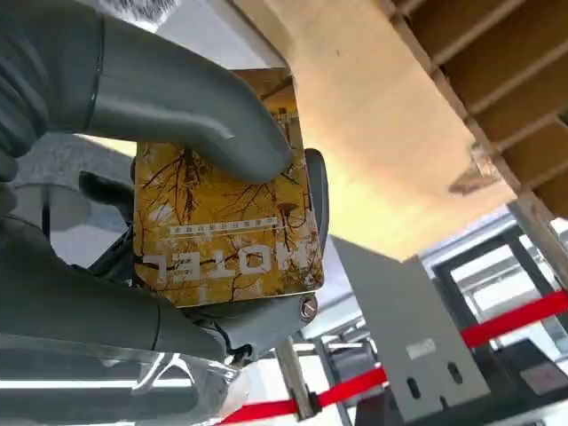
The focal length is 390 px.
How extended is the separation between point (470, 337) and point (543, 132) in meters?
0.996

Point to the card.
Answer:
(225, 209)

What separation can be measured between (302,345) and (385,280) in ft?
9.838

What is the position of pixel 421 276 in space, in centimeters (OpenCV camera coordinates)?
(35.8, 16.6, 100.6)

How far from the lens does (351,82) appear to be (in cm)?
25.7

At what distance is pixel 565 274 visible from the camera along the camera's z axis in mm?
915

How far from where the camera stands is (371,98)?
27.7 cm

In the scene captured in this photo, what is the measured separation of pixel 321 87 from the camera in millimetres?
254

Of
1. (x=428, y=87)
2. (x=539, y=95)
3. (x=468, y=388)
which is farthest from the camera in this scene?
(x=468, y=388)

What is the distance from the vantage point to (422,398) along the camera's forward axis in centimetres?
88.0

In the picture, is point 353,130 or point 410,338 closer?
point 353,130

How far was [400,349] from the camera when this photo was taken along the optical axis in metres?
0.951

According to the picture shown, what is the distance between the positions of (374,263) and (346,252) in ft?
0.299

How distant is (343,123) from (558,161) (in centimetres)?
15.1

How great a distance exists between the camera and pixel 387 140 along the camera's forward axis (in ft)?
1.066

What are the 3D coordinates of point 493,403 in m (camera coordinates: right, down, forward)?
(0.442, 0.402, 0.805)

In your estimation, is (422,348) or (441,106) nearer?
(441,106)

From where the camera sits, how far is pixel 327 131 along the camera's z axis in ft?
0.953
